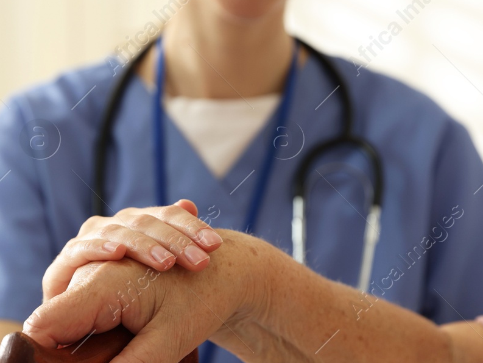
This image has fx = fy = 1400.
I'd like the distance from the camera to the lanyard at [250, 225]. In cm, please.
113.1 cm
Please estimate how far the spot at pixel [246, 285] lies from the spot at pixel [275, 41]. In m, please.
0.383 m
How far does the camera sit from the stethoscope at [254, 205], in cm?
113.0 cm
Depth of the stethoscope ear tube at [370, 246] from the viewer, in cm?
111.5 cm
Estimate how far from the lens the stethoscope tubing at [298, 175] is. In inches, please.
44.5 in
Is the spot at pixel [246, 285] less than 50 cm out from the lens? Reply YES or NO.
NO
